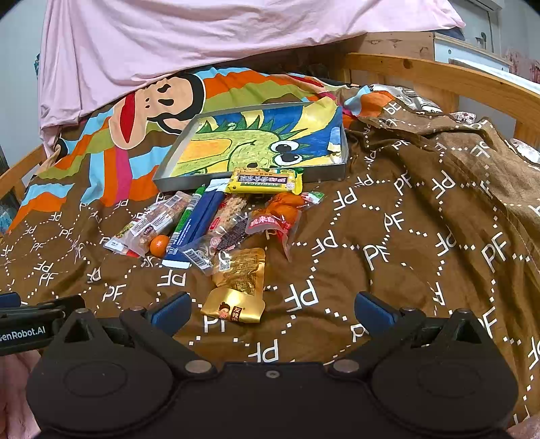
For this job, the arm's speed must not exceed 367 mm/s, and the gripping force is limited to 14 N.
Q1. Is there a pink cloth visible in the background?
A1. Yes, there is.

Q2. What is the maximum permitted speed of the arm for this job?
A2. The maximum permitted arm speed is 367 mm/s.

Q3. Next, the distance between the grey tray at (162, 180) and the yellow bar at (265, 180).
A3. 8.7 inches

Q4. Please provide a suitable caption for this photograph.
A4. A black gripper faces a colourful tray and an assortment of wrapped packets on a patterned cover.

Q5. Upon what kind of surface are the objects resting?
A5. A patterned, rumpled fabric cover.

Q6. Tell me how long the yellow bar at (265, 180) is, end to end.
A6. 4.2 inches

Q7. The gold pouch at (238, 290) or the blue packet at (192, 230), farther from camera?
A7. the blue packet

